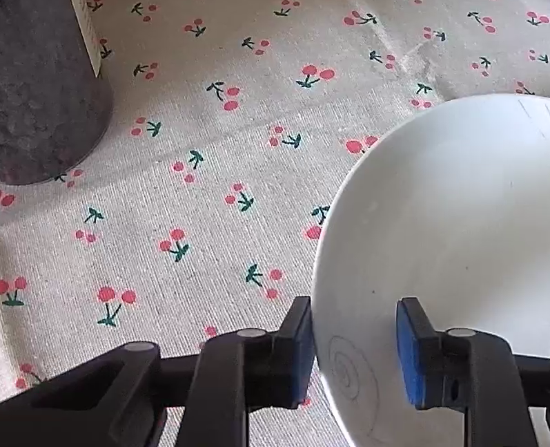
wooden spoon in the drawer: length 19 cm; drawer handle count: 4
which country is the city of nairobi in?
nairobi is in kenya.
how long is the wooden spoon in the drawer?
19 cm
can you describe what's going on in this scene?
a gripper with two dark fingers is reaching in from the bottom, with one finger on each side of a white dish's edge. the dish sits on a pale cloth with a small red and green cherry-like print, and part of a dark grey object shows in the top left.
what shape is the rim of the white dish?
its rim is curved, like part of a circle.
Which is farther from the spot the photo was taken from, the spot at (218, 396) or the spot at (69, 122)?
the spot at (69, 122)
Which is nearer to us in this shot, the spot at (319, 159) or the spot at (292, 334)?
the spot at (292, 334)
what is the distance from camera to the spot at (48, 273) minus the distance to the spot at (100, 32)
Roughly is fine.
approx. -6 centimeters
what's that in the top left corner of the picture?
it's a dark grey, rounded object that looks like a container, with a pale strip along its side.
